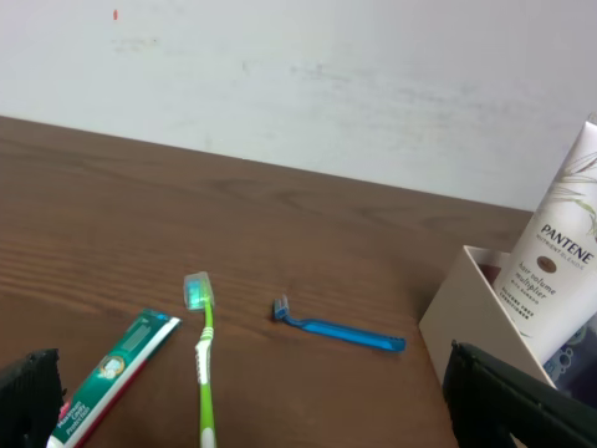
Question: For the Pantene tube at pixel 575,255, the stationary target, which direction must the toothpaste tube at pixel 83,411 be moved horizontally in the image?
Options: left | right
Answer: right

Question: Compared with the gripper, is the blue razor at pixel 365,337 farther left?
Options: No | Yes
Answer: No

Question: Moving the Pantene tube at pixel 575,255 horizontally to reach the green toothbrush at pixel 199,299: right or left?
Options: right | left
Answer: left

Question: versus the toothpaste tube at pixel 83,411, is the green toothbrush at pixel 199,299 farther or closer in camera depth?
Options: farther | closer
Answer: farther

